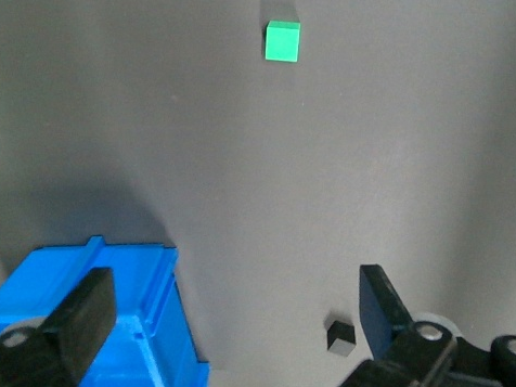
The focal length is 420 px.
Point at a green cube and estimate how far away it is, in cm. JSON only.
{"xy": [281, 33], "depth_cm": 44.5}
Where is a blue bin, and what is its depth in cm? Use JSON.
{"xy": [149, 352], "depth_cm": 53.5}
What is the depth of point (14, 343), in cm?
10.3
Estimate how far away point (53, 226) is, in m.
0.648
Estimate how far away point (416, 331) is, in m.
0.105
